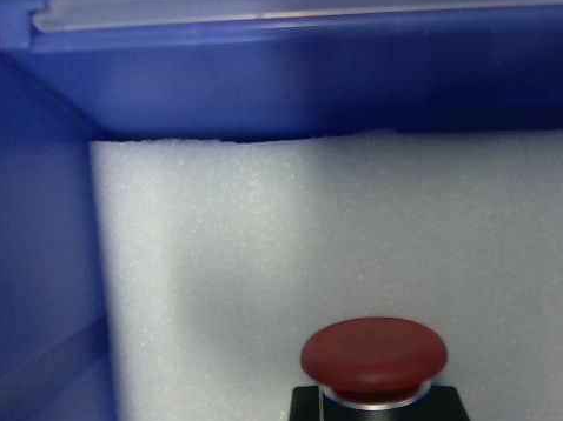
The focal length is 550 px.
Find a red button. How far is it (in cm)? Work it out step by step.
Location: (369, 359)
Opposite edges: (303, 365), (445, 354)
Apparent size = sqrt((445 - 303)^2 + (365 - 354)^2) = 142 px
Real size ≈ 3.9 cm
Depth = focal length * real size / apparent size = 550 * 3.9 / 142 = 15.1 cm
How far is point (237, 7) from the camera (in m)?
0.147
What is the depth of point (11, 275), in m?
0.154
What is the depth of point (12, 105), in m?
0.153
